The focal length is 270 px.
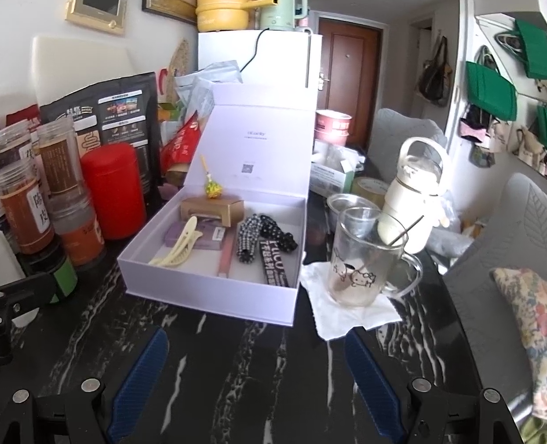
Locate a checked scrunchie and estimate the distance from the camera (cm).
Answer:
(258, 229), 42.5 cm

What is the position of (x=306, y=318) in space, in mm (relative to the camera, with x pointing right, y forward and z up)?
(41, 308, -115)

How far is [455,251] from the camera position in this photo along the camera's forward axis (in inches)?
60.00

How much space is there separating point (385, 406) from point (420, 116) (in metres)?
2.861

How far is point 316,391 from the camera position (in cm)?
22.6

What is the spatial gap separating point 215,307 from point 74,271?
0.726ft

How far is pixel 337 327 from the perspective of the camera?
0.297 m

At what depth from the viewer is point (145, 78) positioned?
425mm

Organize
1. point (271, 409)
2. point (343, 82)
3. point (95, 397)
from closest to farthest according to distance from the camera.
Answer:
1. point (95, 397)
2. point (271, 409)
3. point (343, 82)

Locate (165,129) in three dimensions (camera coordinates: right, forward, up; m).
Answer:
(-0.272, 0.632, 0.246)

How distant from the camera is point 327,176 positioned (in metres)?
0.572

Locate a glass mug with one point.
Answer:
[363, 262]

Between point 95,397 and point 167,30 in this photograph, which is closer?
point 95,397

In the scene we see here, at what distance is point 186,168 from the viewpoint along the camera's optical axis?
0.504m

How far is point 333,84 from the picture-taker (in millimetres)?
3511

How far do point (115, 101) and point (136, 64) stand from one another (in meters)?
0.374

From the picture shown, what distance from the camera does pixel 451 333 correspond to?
0.949 ft

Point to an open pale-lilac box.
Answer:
[209,291]

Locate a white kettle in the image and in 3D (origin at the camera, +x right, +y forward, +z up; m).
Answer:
(416, 194), at (0.221, 0.376, 0.047)

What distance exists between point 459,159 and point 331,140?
67.53 inches

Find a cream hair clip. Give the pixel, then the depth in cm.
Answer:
(179, 245), 37.2 cm

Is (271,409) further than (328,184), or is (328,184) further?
(328,184)

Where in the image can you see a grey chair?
(535,236)
